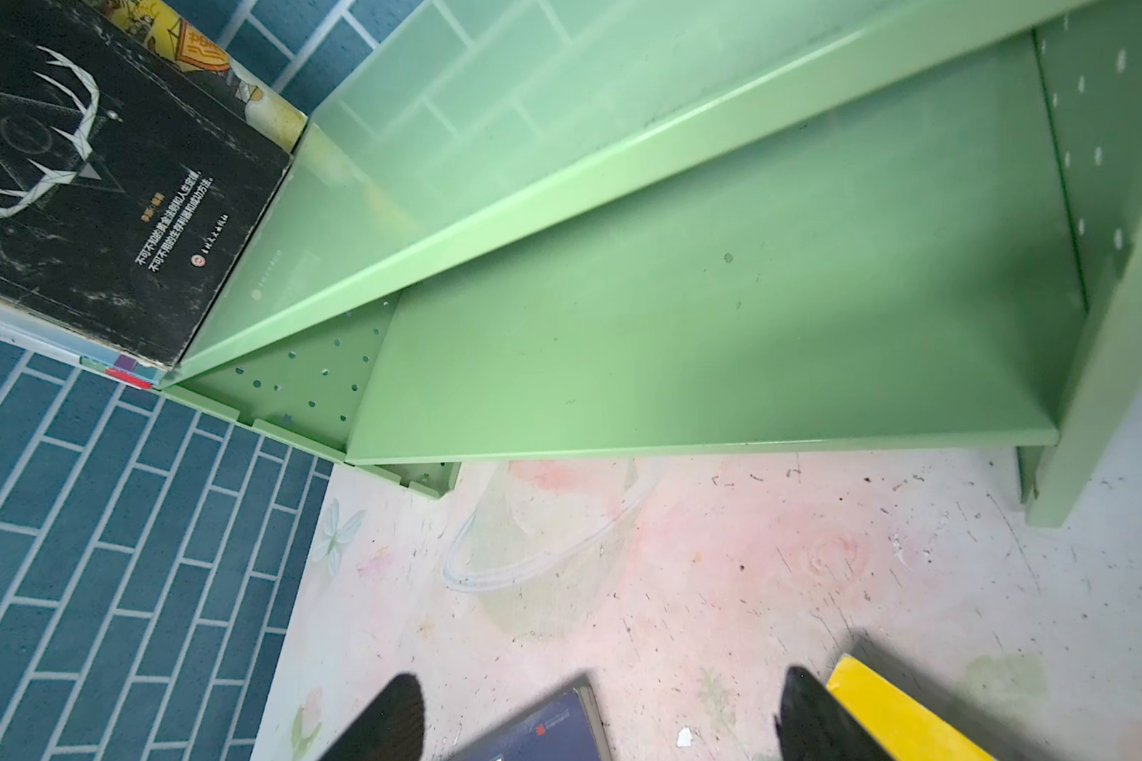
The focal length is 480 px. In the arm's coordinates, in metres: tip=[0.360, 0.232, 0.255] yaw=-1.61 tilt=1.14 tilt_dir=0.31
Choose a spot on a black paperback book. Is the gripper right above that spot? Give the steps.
Black paperback book: pixel (88, 187)
Going straight down, the gripper lands at: (853, 718)
Error right in the image: about -0.249 m
Error up in the image: about 0.230 m
Image right, in the arm's axes = (cos(yaw), sin(yaw)) = (cos(-1.61), sin(-1.61)) = (-0.039, -0.999)
Image up, in the arm's axes = (-sin(yaw), cos(yaw)) = (0.999, -0.039)
Move = error right * image right + error up * image up = -0.249 * (-0.039, -0.999) + 0.230 * (0.999, -0.039) = (0.239, 0.240) m
New position = tip + move = (0.360, 0.232) + (0.239, 0.240) = (0.599, 0.472) m
Distance to move = sqrt(0.239^2 + 0.240^2) = 0.339 m
Lined up (within 0.02 m)? 0.339 >= 0.02, so no
